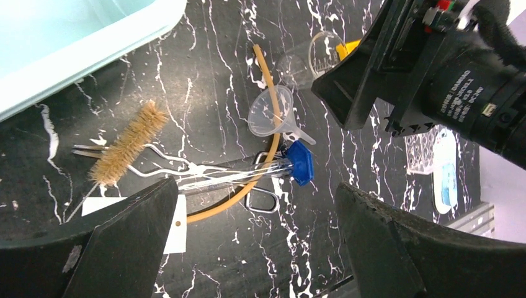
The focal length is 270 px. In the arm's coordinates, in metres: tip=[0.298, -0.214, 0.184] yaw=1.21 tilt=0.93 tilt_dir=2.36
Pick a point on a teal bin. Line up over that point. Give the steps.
Teal bin: pixel (64, 36)
Going straight down, the gripper lands at: (183, 161)
Offset right in the picture ≈ -0.105 m
Offset up in the picture ≈ 0.116 m
Picture right, in the arm's axes = (cos(yaw), sin(yaw)) = (cos(1.21), sin(1.21)) = (0.353, 0.936)
Picture up, in the arm's axes = (-sin(yaw), cos(yaw)) = (-0.936, 0.353)
Move = offset right × picture right + offset up × picture up = -0.105 × (0.353, 0.936) + 0.116 × (-0.936, 0.353) = (-0.146, -0.057) m
Goal = tip + move = (0.298, -0.214) + (-0.146, -0.057) = (0.152, -0.271) m
Distance to move = √((-0.146)² + (-0.057)²) = 0.157 m
Lined up before moving (within 0.02 m)? 0.157 ≥ 0.02, so no
